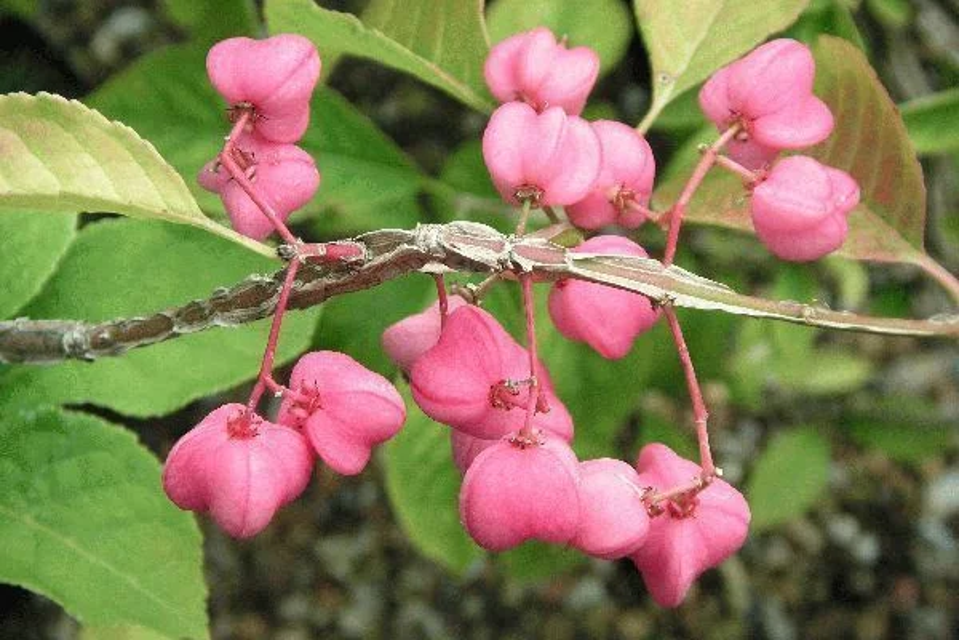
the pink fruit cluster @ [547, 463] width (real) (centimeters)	3.3
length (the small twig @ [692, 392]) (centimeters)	1.4
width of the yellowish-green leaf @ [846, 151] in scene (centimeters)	2.5
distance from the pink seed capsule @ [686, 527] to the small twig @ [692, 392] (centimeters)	1.3
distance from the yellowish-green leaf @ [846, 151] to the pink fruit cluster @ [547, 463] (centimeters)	5.5
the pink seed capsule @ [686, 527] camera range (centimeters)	16.0
